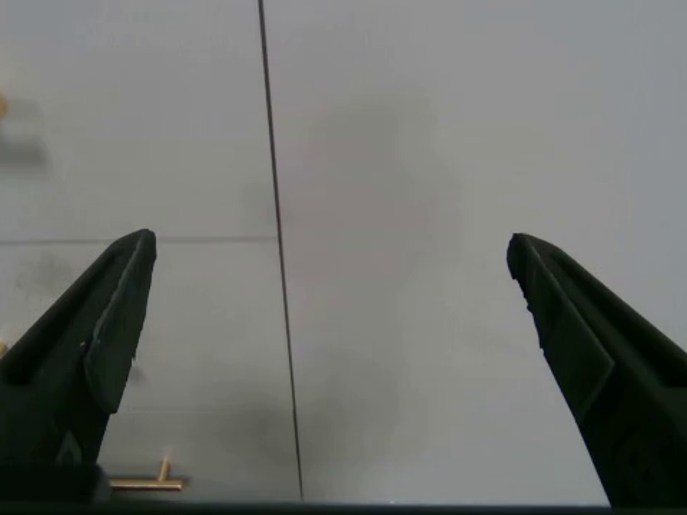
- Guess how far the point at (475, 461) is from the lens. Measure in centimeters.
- 54 cm
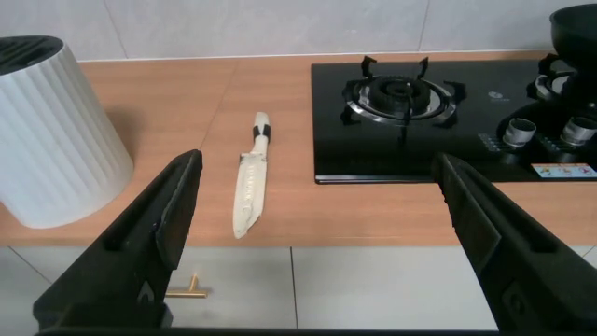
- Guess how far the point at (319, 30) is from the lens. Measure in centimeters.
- 75 cm
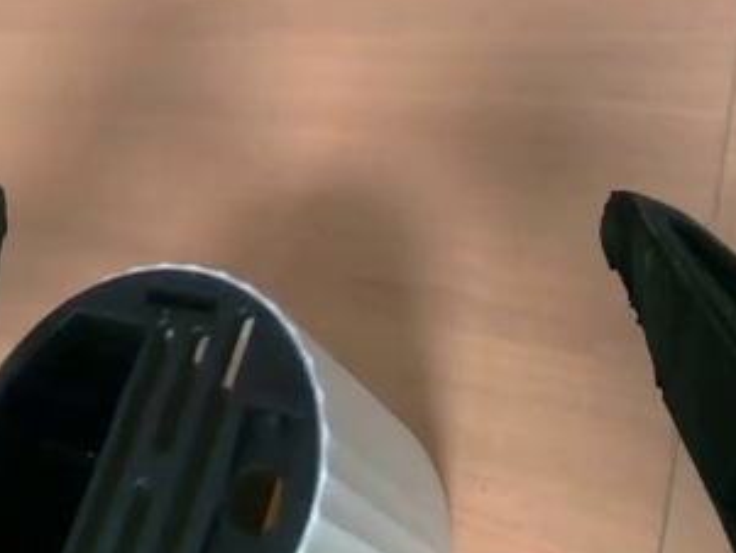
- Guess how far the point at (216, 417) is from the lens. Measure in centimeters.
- 27 cm
